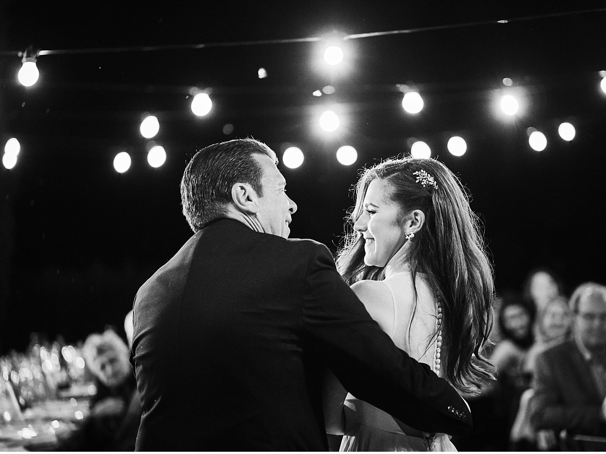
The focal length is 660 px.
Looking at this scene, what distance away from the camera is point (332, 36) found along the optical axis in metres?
2.91

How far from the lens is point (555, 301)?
4449 millimetres

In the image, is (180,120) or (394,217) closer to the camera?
(394,217)

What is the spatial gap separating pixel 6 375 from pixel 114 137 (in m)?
1.82

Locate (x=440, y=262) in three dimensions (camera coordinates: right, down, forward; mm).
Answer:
(370, 94, 1775)

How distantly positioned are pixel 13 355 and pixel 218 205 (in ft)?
16.6

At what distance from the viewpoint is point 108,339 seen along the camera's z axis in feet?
14.8

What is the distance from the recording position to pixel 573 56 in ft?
9.36

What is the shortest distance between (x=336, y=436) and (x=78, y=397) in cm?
354

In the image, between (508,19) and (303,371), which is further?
(508,19)

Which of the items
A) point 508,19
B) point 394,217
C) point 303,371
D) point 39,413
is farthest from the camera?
point 39,413

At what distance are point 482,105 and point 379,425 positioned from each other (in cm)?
181

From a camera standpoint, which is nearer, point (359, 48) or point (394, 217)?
point (394, 217)

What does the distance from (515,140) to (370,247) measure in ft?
4.10

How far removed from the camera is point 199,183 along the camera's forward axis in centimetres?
162

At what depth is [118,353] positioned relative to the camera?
170 inches

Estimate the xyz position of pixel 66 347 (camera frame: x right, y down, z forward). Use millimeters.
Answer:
(-2508, 1278, 7035)

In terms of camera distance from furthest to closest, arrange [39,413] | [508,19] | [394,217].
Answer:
[39,413] > [508,19] > [394,217]

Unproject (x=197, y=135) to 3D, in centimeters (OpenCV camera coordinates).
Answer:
(-44, -38, 276)

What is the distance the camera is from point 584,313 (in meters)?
3.85

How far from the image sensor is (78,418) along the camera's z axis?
4.10 m

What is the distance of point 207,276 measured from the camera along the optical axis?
1460 mm

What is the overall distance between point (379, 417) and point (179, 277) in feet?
2.10
